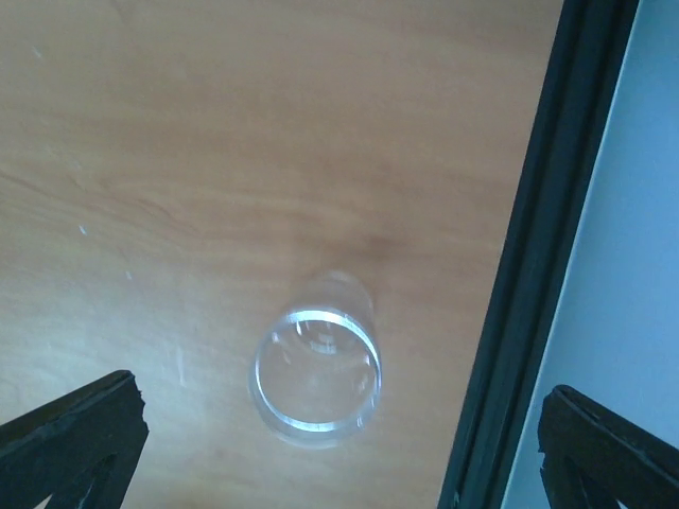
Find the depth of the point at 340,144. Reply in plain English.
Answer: 29.3 centimeters.
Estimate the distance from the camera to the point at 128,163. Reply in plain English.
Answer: I'd estimate 30.1 centimeters.
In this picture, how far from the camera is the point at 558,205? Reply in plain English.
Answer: Approximately 30.3 centimeters.
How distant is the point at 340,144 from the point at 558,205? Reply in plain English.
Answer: I'd say 16.6 centimeters.
